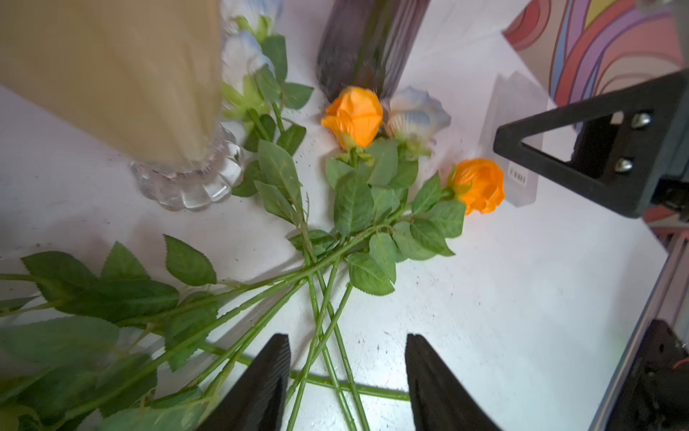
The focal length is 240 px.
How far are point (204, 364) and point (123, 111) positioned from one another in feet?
0.580

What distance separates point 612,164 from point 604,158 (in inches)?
0.53

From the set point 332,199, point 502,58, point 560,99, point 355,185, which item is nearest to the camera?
point 355,185

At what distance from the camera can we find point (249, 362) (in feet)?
0.648

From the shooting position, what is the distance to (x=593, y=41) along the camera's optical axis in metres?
0.418

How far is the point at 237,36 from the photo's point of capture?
0.206 meters

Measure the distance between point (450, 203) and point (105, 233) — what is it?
1.060 ft

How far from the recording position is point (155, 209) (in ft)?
0.695

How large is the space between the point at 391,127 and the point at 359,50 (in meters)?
0.079

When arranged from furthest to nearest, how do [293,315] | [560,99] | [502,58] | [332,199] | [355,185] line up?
[560,99]
[502,58]
[332,199]
[355,185]
[293,315]

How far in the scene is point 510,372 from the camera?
265mm

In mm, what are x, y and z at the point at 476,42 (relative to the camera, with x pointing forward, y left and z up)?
(420, -229, 277)

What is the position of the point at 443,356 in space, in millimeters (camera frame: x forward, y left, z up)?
(249, -102, -140)

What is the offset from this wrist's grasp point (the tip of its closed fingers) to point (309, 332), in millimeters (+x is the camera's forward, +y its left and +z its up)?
(125, 33, -53)

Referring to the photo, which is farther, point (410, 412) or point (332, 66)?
point (332, 66)

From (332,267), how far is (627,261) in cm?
47.0

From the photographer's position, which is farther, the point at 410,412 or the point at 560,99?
the point at 560,99

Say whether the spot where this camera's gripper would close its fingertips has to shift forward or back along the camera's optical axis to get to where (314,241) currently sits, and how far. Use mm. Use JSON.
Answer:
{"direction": "forward", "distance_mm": 134}

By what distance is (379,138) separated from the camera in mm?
279

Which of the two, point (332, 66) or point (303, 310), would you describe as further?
point (332, 66)

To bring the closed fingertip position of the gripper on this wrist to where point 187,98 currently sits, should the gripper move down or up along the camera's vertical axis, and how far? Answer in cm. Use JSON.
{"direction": "up", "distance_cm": 10.0}

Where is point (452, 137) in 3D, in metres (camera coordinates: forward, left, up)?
(0.336, -0.150, 0.098)

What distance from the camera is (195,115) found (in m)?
0.127

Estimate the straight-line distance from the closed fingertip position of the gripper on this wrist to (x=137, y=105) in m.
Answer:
0.132

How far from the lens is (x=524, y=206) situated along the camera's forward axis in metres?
0.343

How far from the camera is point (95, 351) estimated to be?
0.517 feet

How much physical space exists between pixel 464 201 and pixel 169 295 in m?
0.296
